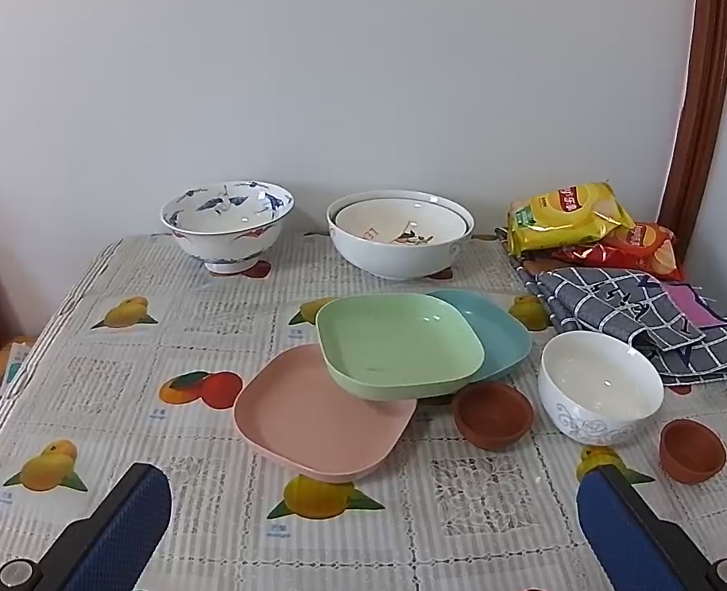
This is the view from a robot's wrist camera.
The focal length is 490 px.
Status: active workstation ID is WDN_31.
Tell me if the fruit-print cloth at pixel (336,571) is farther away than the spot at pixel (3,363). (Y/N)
N
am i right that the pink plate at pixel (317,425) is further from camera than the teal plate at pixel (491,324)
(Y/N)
N
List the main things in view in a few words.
Bowls, plates, snack packets, folded cloth, tablecloth, gripper fingers
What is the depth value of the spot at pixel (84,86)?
61.4 centimeters
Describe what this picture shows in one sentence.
A table covered with a patterned cloth holds several bowls, three coloured plates, two snack packets and a folded cloth, with two dark gripper fingers at the bottom edge.
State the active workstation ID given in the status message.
The active workstation ID is WDN_31.
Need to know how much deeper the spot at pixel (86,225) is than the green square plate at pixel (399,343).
25.9 centimeters
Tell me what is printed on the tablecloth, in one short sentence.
It is printed with yellow, orange and red fruit with green leaves.
